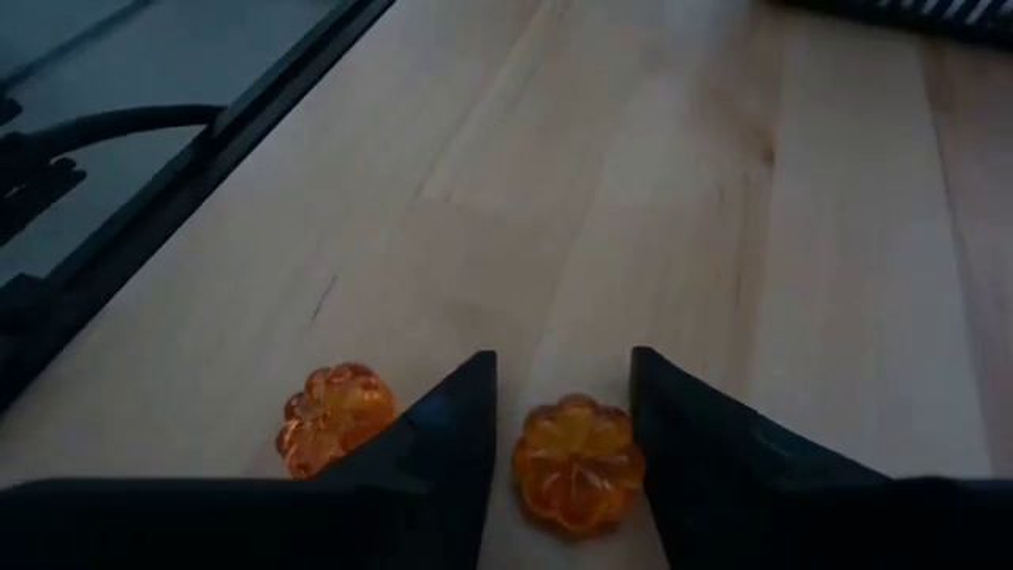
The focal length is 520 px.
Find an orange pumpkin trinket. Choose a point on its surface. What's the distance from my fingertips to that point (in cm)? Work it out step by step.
Where the fingertips would meet: at (560, 376), depth ≈ 10.9 cm
Orange pumpkin trinket: at (578, 458), depth ≈ 9.2 cm
Forward = object depth − fingertip depth = 9.2 − 10.9 = -1.7 cm
Right of the fingertips ≈ 0.2 cm
Down from the fingertips ≈ 1.2 cm
Distance = √(forward² + right² + down²) = √((-1.7)² + 0.2² + 1.2²) = 2.1 cm
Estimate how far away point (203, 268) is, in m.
0.108
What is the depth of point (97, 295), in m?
0.106
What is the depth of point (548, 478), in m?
0.091
